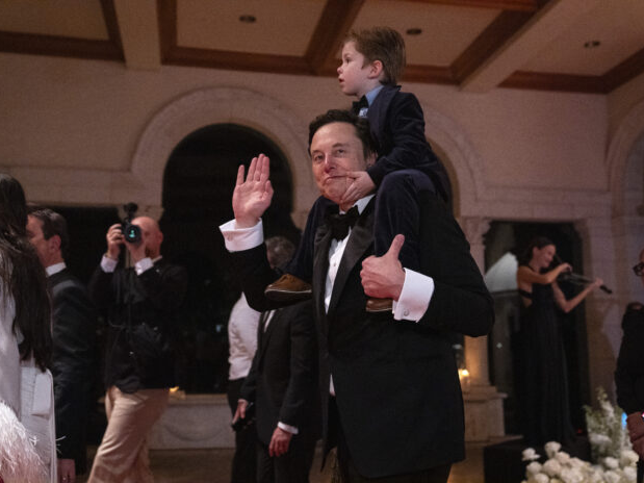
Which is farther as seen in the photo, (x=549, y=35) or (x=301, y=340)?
(x=549, y=35)

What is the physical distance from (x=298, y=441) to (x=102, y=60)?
221 inches

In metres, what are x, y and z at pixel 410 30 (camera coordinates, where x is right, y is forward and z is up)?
(0.90, 7.00, 2.14)

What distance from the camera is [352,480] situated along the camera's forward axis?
1.46 metres

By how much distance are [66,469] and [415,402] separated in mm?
1712

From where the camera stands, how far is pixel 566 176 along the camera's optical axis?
8.30 metres

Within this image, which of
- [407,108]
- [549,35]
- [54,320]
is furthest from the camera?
[549,35]

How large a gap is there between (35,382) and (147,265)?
5.42 feet

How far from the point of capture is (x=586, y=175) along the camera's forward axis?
8347 millimetres

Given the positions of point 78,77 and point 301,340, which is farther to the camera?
point 78,77

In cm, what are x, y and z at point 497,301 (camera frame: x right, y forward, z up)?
(221, 869, -75)

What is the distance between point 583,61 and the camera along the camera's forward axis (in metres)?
7.90

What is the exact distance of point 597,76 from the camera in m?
8.34

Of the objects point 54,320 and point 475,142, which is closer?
point 54,320

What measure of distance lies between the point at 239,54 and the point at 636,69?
14.8 ft

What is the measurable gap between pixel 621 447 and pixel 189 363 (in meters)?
4.52

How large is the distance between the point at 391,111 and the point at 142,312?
2.20m

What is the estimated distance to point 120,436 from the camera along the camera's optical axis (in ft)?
11.4

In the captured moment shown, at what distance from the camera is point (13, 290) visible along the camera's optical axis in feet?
6.41

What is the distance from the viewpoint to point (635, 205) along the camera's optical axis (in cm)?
818

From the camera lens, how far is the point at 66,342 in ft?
9.05

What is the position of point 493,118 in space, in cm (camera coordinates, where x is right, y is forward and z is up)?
(204, 821, 147)

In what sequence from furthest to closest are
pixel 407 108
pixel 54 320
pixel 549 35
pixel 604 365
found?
pixel 604 365
pixel 549 35
pixel 54 320
pixel 407 108
